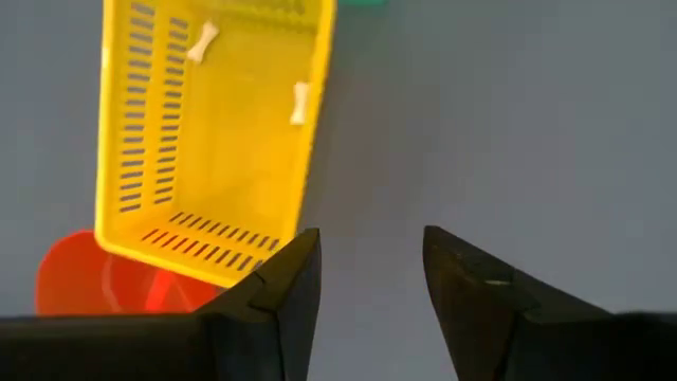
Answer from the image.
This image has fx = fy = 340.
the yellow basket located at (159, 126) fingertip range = 16.7 cm
